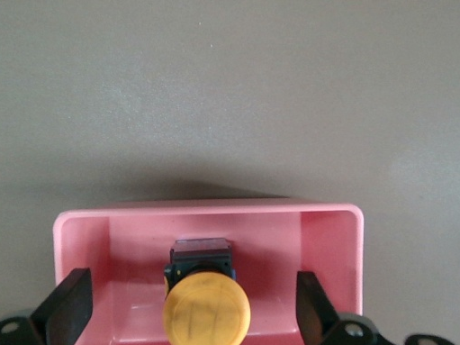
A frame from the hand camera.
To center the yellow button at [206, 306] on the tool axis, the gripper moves 5 millimeters to the right and 5 millimeters down.
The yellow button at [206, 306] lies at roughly 151 millimeters from the camera.
